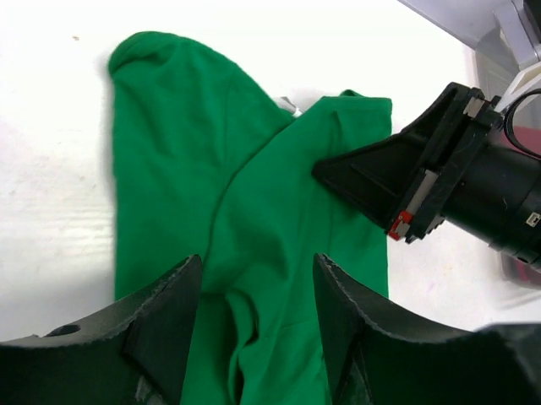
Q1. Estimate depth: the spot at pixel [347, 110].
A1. Around 0.269 m

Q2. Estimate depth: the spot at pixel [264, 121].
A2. Around 0.231 m

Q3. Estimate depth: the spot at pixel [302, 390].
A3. Around 0.242 m

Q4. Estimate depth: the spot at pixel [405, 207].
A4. Around 0.209 m

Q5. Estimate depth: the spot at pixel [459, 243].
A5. Around 0.409 m

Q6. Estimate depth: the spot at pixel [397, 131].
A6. Around 0.361 m

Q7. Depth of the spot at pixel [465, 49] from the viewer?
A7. Around 0.489 m

